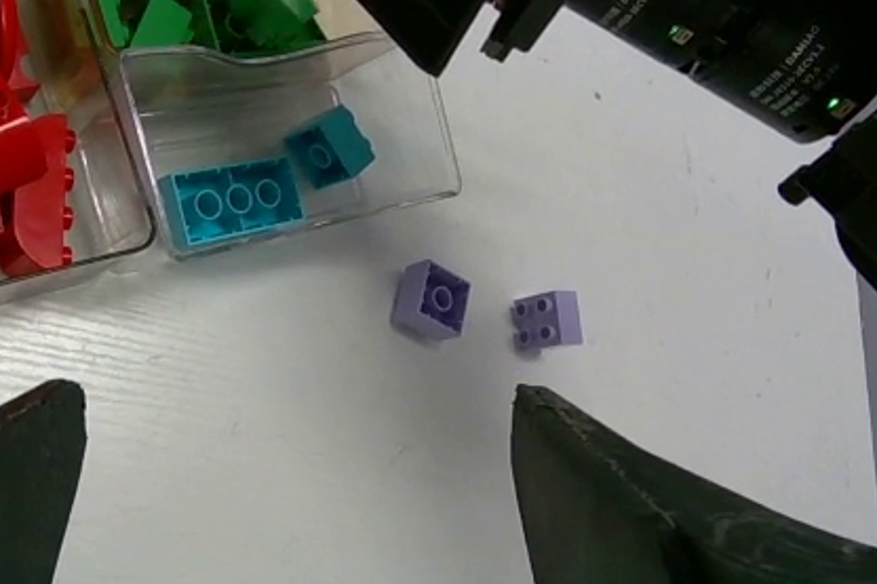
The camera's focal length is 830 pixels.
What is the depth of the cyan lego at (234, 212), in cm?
36.9
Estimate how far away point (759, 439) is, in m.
0.632
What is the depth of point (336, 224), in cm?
43.2
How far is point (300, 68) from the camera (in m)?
0.392
